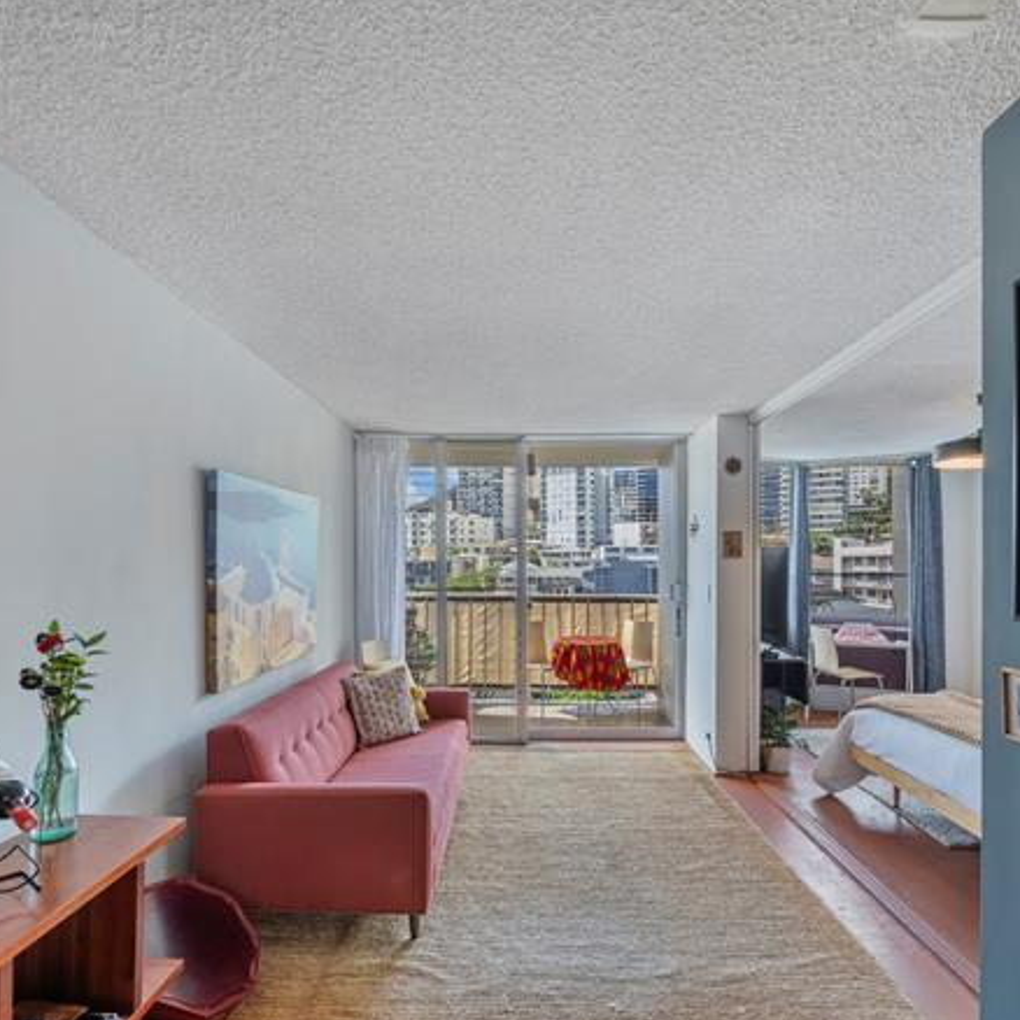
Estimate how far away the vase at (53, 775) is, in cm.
152.0
